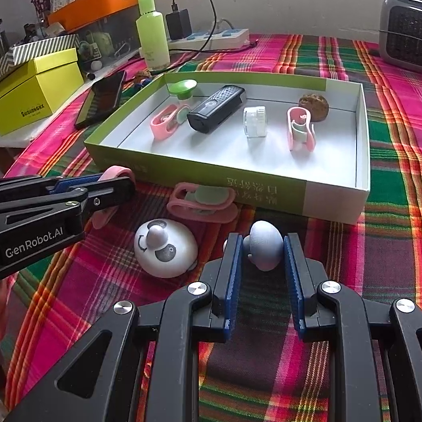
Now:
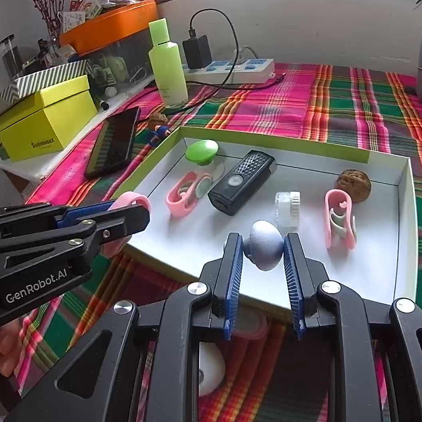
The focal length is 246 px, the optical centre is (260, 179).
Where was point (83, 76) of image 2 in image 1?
[72, 49]
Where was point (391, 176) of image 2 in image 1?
[347, 102]
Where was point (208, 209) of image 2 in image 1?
[188, 131]
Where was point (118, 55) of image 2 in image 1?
[105, 31]
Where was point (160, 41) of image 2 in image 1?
[147, 10]
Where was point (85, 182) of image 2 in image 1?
[74, 131]
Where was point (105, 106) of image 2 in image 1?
[92, 77]
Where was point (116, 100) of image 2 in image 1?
[101, 72]
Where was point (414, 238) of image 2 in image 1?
[365, 131]
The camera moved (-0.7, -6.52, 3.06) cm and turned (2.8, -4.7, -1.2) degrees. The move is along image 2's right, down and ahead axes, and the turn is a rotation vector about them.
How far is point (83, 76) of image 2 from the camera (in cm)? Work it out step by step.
In image 1: (72, 49)
Lens distortion: too large to triangulate
Estimated depth: about 40.0 cm
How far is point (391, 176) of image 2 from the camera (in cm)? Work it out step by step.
In image 1: (347, 102)
Lens distortion: too large to triangulate
Estimated depth: about 20.4 cm
